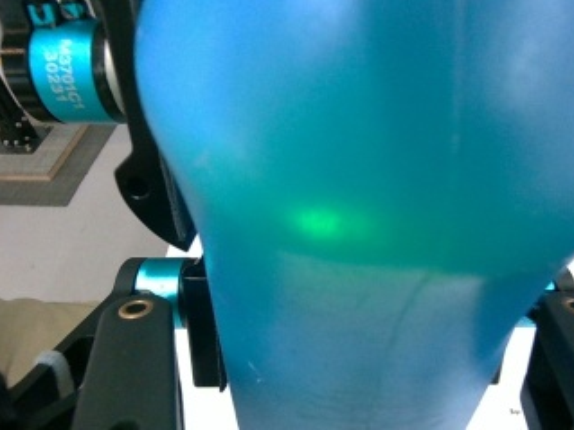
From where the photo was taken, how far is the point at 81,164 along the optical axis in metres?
1.44

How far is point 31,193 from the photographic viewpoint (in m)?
1.34

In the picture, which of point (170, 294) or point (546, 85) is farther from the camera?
point (170, 294)

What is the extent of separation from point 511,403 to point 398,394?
0.21 metres

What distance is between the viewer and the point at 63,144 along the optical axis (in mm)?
1479

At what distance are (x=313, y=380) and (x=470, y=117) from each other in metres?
0.05

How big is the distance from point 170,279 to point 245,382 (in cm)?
2.7

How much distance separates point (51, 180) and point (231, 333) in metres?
1.56

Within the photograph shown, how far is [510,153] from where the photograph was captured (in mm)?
39

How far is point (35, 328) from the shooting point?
388mm

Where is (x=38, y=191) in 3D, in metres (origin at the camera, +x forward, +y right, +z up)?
(1.346, -0.854, 0.081)

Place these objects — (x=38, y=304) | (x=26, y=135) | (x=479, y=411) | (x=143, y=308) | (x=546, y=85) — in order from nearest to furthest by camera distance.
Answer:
(x=546, y=85) < (x=143, y=308) < (x=479, y=411) < (x=38, y=304) < (x=26, y=135)

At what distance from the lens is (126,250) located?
1159 millimetres

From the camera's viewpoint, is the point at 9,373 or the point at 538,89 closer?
the point at 538,89

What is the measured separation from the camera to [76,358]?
74 mm

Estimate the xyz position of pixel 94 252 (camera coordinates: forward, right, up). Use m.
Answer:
(1.158, -0.568, -0.112)

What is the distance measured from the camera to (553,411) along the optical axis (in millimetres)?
68

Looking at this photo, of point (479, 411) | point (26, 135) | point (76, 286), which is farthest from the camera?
point (26, 135)

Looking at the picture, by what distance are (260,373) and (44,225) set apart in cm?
139.1

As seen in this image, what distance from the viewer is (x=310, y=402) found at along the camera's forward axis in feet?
0.23

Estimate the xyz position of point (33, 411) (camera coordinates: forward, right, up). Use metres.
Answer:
(0.064, -0.041, -0.032)

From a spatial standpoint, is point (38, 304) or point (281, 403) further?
point (38, 304)

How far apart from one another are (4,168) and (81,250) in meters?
0.53
